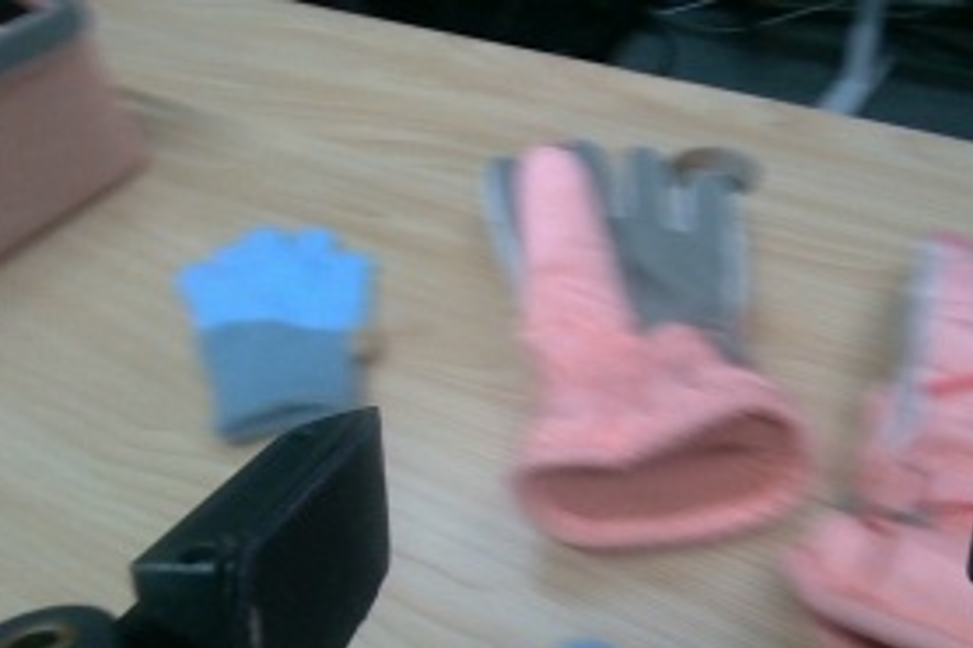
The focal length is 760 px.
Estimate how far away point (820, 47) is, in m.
1.771
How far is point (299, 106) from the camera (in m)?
0.466
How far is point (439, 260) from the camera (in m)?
0.366
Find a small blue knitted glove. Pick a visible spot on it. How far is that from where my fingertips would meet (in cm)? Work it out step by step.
Where the fingertips would meet: pixel (664, 464), depth ≈ 11.2 cm
Small blue knitted glove: pixel (278, 292), depth ≈ 34.2 cm
Forward = object depth − fingertip depth = 34.2 − 11.2 = 23.0 cm
Right of the fingertips ≈ -15.6 cm
Down from the fingertips ≈ -6.4 cm
Distance = √(forward² + right² + down²) = √(23.0² + (-15.6)² + (-6.4)²) = 28.5 cm
